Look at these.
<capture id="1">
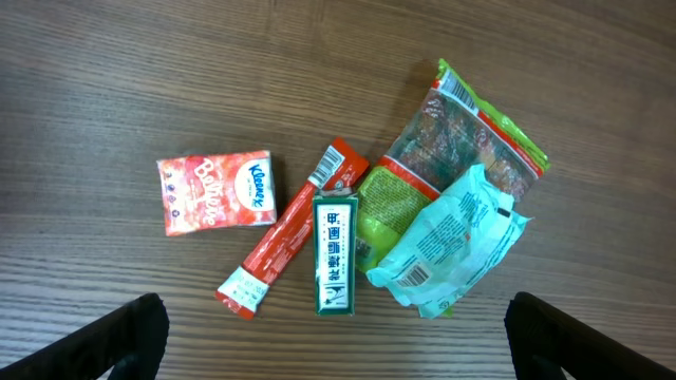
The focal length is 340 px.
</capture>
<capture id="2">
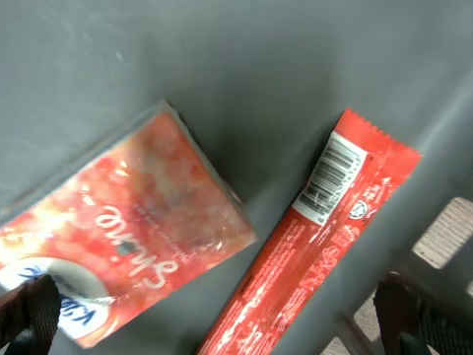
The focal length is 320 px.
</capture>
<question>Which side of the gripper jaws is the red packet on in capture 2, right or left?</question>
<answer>Right</answer>
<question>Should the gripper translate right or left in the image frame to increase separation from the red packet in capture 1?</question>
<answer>Right</answer>
